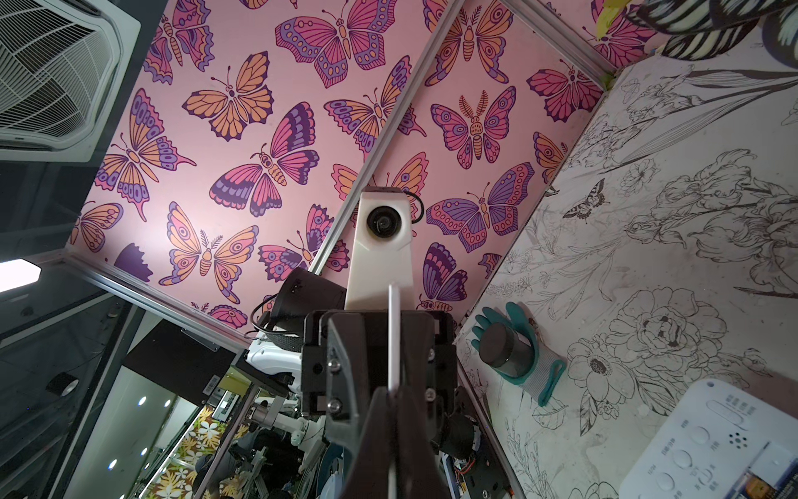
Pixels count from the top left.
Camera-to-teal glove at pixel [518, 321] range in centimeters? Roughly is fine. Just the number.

51

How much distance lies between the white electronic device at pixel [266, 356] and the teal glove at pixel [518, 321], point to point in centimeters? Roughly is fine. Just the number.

43

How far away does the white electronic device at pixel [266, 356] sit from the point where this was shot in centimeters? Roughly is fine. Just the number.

40

